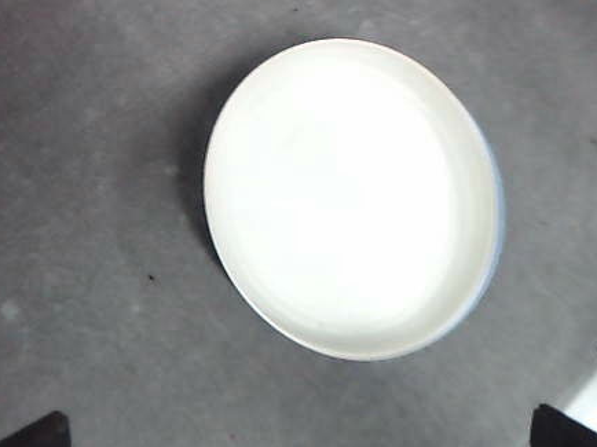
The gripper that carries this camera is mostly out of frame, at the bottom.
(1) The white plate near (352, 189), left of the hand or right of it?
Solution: Should be right.
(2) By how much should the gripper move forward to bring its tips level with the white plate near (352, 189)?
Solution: I'd say 30.3 cm.
